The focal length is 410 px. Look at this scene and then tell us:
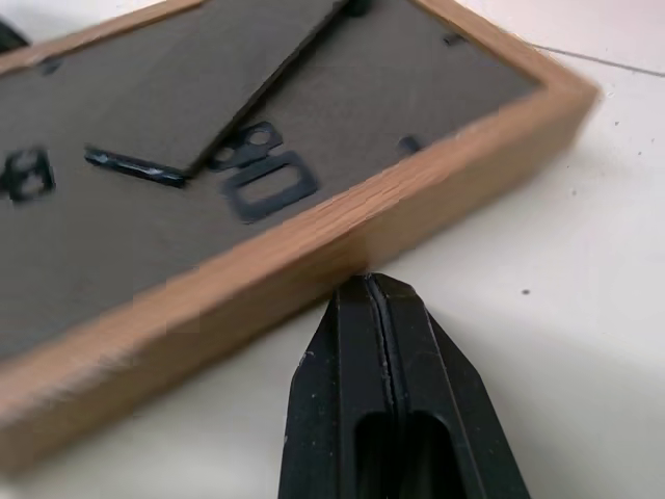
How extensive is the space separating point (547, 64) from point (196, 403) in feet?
0.390

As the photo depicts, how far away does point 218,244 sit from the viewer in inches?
3.43

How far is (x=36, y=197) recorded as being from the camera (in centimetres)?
10.3

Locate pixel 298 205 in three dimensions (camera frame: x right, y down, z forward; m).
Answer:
(-0.006, -0.010, 0.091)

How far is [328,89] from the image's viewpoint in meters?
0.112

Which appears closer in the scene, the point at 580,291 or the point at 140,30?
the point at 580,291

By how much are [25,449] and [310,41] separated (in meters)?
0.124

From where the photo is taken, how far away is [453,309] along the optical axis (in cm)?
9.8

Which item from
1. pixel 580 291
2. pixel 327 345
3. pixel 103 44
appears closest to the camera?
pixel 327 345

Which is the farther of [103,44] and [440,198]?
[103,44]

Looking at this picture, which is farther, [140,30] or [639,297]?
[140,30]

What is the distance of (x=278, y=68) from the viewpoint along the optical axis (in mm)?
115

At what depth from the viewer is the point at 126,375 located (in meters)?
0.077

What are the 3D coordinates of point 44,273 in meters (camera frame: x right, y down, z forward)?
(-0.062, 0.005, 0.089)

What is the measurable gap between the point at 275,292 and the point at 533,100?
0.075 metres

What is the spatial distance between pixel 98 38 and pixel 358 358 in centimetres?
14.3

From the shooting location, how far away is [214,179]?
100 mm

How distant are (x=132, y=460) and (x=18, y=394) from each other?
0.027m

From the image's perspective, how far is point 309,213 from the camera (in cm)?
8.5

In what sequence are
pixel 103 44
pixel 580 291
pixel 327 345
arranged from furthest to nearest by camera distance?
1. pixel 103 44
2. pixel 580 291
3. pixel 327 345

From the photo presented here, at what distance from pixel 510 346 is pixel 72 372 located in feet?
0.290

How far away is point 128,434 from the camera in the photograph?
3.48 inches

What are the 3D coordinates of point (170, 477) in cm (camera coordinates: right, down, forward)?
(-3.2, 4.7, 8.3)
